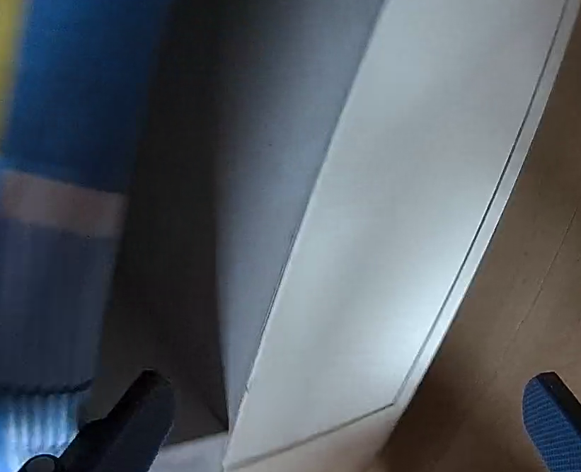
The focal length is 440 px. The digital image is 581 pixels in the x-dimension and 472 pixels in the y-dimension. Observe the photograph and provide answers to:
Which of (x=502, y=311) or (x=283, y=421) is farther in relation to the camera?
(x=502, y=311)

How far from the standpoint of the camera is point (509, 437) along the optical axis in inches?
13.83

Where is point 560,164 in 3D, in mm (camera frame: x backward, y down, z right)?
(-324, -65, 236)

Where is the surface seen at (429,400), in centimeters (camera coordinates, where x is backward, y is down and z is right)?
(-42.3, 17.7, 14.5)

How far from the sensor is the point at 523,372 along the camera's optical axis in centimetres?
34.6

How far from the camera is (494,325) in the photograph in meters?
0.372

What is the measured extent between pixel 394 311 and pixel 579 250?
195mm

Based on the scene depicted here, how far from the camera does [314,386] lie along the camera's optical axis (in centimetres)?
24.0

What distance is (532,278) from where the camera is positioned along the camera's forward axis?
1.130 feet

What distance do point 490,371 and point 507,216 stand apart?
151 mm

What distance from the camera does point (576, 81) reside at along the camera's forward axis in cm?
30.9

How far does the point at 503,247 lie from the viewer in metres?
0.367

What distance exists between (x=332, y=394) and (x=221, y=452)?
0.080 meters

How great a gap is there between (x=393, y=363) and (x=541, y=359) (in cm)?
16.3

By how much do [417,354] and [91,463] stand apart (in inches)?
10.75

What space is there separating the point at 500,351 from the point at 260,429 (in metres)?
0.258

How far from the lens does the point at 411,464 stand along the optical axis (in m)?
0.435

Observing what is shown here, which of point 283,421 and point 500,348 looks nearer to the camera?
point 283,421

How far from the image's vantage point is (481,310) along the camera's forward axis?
0.383 m

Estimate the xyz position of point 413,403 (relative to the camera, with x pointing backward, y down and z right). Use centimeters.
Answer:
(-43.7, 18.5, 13.2)
